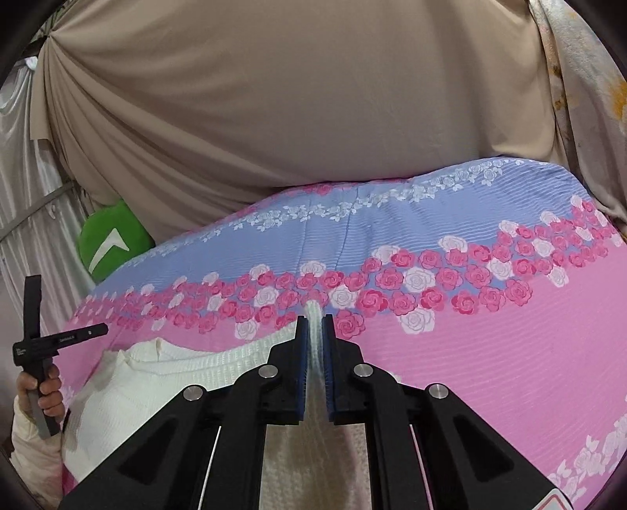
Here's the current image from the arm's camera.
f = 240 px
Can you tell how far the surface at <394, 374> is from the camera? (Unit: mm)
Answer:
Along the camera's viewing axis, the surface at <394, 374> is 183 mm out.
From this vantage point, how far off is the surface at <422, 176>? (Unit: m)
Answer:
Seen from the camera, the surface at <422, 176> lies at a depth of 0.42 m.
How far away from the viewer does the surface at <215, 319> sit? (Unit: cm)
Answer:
The camera sees the surface at <215, 319> at a depth of 31 cm.
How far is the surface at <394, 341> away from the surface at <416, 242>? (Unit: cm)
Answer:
The distance of the surface at <394, 341> from the surface at <416, 242> is about 15 cm.
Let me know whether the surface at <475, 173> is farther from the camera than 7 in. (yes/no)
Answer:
Yes.
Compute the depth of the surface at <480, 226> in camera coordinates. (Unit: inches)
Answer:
The surface at <480, 226> is at a depth of 11 in.
